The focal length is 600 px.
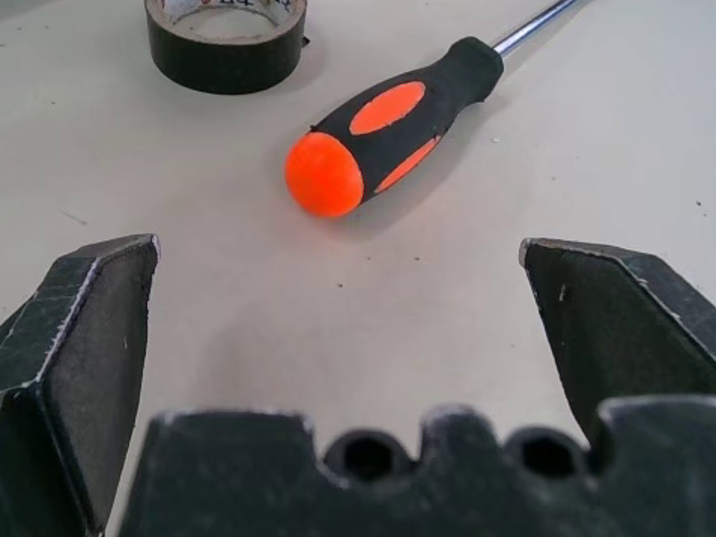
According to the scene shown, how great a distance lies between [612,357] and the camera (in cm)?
8.1

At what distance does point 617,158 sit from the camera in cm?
19.1

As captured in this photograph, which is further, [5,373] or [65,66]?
[65,66]

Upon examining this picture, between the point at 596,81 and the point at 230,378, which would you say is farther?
the point at 596,81

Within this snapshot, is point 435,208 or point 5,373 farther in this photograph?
point 435,208

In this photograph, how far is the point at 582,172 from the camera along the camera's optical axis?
0.185 meters

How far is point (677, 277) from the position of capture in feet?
0.255

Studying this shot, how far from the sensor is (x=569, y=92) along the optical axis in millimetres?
207

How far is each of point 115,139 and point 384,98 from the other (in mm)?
75

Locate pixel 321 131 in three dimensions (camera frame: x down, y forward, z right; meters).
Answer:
(-0.034, 0.146, -0.009)

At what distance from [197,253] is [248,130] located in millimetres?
46

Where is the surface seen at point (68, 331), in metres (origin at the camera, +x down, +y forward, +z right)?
(0.007, 0.062, -0.031)

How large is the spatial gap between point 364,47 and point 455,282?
0.314 feet

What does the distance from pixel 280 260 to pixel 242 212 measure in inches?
0.69

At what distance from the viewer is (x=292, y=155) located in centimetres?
14.7

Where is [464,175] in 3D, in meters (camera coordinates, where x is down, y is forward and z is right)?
(-0.027, 0.175, 0.031)

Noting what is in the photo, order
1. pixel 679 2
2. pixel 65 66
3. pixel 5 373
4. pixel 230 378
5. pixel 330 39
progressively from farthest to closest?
1. pixel 679 2
2. pixel 330 39
3. pixel 65 66
4. pixel 230 378
5. pixel 5 373

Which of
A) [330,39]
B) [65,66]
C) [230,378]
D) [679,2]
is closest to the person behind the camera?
[230,378]

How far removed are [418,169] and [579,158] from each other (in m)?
0.053

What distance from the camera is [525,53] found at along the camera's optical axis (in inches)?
8.50

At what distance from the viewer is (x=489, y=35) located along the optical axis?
0.219 meters

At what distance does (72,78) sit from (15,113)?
0.021 metres

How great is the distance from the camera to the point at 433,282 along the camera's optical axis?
5.96 inches
